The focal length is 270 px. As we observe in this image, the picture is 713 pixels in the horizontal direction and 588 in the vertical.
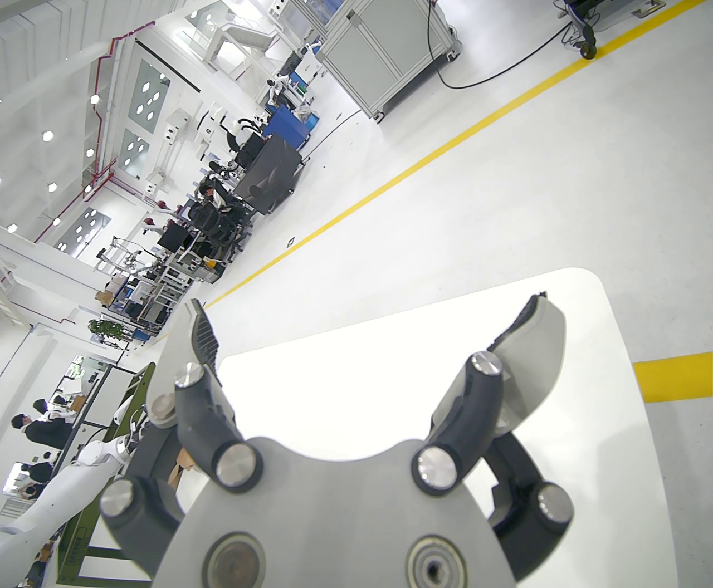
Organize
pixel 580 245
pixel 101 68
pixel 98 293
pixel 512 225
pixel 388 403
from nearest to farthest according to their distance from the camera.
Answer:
pixel 388 403 → pixel 580 245 → pixel 512 225 → pixel 98 293 → pixel 101 68

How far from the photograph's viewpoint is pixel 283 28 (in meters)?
5.413

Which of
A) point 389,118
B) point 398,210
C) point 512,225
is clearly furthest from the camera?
point 389,118

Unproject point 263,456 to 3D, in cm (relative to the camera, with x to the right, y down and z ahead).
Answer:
(-2.0, 4.1, 6.0)

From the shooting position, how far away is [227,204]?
138.66 inches

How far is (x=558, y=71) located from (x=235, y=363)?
6.730ft

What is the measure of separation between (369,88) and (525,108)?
65.91 inches

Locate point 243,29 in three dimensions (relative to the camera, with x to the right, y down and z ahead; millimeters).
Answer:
(-2234, -5156, 5133)

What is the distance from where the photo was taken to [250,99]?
5.909 metres

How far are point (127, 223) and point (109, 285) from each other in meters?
2.601

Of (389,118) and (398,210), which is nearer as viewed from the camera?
(398,210)

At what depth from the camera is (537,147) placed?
1149 mm

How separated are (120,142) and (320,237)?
7.013 metres

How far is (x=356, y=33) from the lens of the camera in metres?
2.218

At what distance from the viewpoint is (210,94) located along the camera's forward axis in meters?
5.653

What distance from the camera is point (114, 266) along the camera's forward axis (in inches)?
165.58

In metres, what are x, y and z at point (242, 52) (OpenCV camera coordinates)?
(-2.320, -4.848, 5.373)

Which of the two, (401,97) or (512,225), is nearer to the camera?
(512,225)

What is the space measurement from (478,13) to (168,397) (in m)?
3.781

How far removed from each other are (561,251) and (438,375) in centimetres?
83.0

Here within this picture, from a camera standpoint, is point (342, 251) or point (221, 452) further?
point (342, 251)

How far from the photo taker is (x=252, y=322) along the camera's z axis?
2.411m

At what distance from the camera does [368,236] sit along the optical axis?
178.9 cm
